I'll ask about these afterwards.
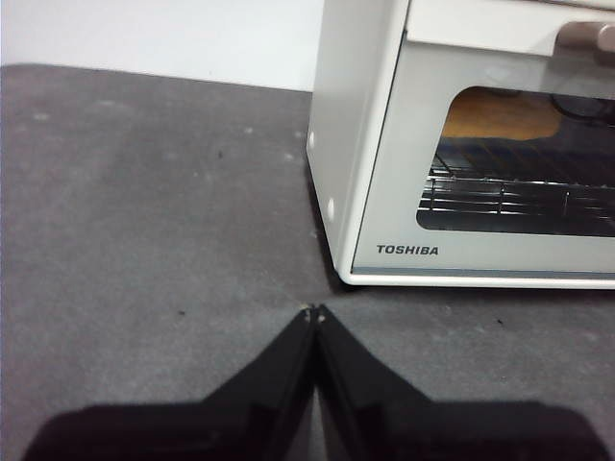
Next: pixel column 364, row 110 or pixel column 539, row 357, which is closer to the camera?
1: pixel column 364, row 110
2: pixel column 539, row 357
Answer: 1
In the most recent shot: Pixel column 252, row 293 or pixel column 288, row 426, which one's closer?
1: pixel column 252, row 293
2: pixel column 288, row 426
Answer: 2
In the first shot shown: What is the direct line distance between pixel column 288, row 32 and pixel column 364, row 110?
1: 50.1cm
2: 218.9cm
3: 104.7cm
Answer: 1
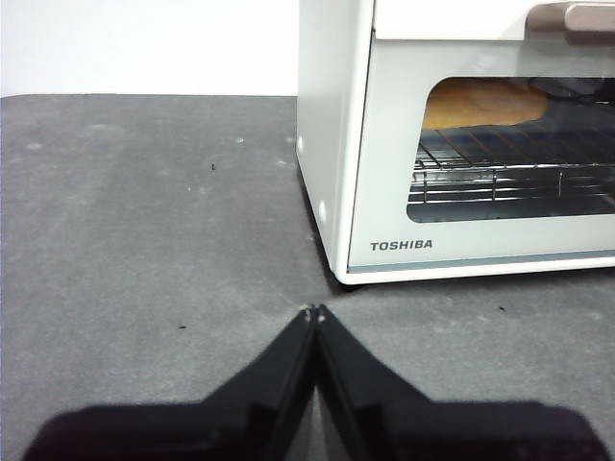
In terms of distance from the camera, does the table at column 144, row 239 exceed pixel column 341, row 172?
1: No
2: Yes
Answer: 2
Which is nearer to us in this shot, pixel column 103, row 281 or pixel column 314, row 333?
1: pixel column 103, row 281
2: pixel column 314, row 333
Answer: 2
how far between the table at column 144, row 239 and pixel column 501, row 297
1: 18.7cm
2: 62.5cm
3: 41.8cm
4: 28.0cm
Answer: 4
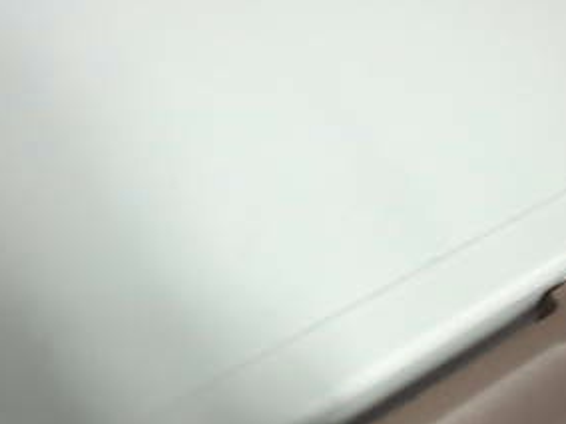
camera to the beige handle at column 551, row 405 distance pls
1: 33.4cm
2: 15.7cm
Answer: 2
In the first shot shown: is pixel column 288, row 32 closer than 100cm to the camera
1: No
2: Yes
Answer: 2
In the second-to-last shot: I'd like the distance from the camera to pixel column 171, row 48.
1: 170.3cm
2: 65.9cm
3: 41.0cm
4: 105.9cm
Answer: 2
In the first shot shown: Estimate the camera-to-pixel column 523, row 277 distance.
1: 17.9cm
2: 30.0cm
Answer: 2
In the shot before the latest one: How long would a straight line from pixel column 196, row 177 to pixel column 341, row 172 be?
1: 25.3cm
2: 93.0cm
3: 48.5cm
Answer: 1
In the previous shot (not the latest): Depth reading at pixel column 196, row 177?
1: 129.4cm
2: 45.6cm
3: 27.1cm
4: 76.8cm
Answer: 2
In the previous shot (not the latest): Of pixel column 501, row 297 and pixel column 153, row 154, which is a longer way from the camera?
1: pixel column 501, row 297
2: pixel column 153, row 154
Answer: 2
